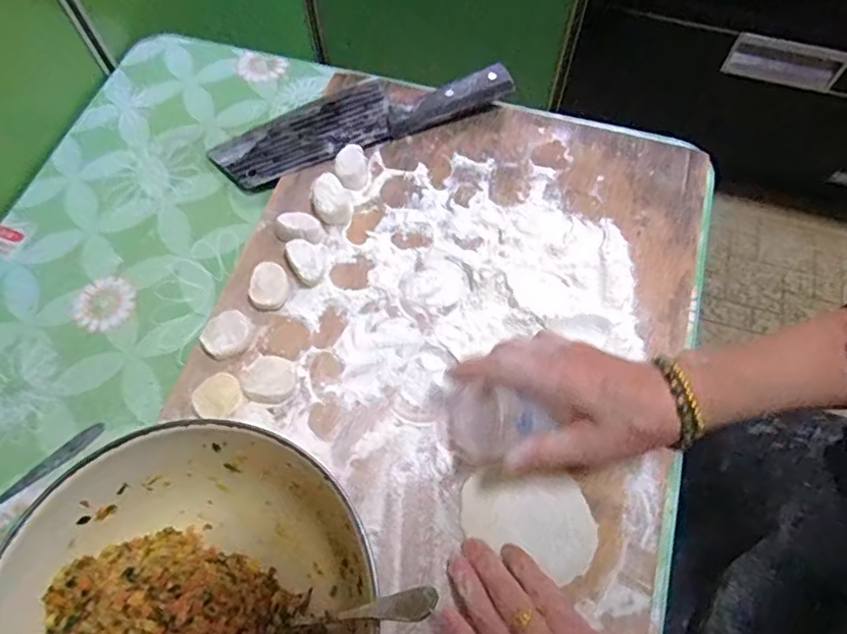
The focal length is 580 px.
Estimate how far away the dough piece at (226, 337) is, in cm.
44.1
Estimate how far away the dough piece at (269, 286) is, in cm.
45.7
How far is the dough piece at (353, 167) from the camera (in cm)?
50.1
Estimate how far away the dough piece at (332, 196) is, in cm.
48.7
